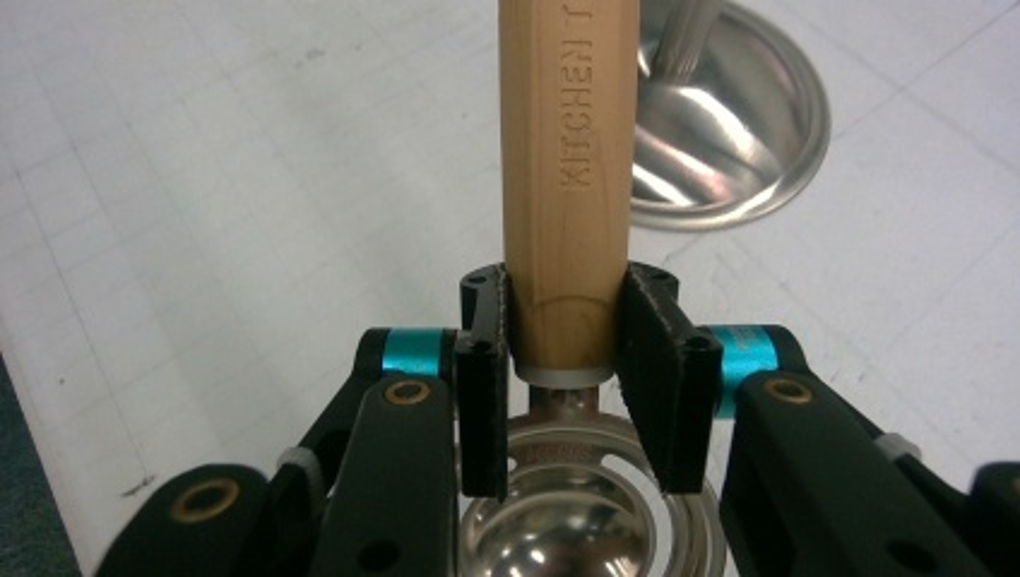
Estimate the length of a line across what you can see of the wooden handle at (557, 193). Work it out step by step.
True size ≈ 2.3 cm
Endpoints: (503, 193), (629, 193)
Apparent size = 629 - 503 = 126 px
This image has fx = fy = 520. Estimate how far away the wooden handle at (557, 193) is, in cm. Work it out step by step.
Depth = focal length * true size / apparent size = 520 * 2.3 / 126 = 9.5 cm
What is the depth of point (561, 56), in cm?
8.7
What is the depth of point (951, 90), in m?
0.244
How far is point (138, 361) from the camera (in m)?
0.186
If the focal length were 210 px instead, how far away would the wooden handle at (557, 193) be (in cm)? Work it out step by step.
Depth = focal length * true size / apparent size = 210 * 2.3 / 126 = 3.8 cm
